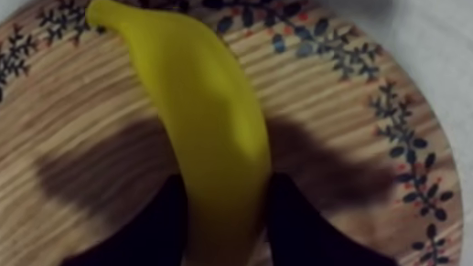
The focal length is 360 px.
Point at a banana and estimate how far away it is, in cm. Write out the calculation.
Location: (198, 100)
Edges: (147, 10), (254, 221)
Apparent size = sqrt((254 - 147)^2 + (221 - 10)^2) = 237 px
Real size: about 8.5 cm
Distance from the camera = focal length * real size / apparent size = 360 * 8.5 / 237 = 12.9 cm
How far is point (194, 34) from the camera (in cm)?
12.0
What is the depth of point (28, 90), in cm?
13.8
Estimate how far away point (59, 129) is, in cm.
14.2
